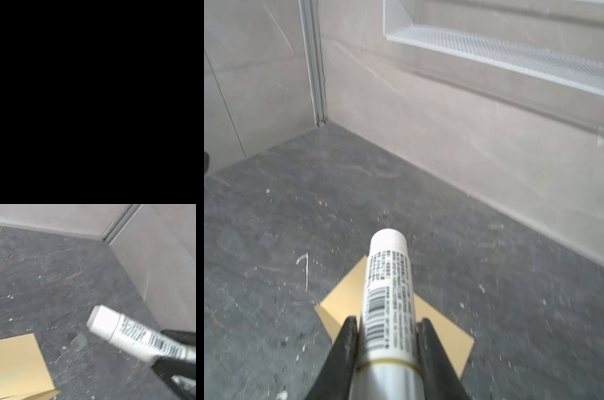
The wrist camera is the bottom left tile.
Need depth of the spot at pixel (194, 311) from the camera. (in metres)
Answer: Roughly 0.781 metres.
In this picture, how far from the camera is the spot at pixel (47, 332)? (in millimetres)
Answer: Roughly 495 millimetres.
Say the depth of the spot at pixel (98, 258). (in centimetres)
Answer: Roughly 79.8 centimetres.
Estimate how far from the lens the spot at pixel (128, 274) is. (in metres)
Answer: Roughly 0.915 metres.
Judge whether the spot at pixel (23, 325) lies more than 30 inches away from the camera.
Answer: Nope.
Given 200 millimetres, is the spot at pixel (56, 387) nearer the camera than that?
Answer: Nope.
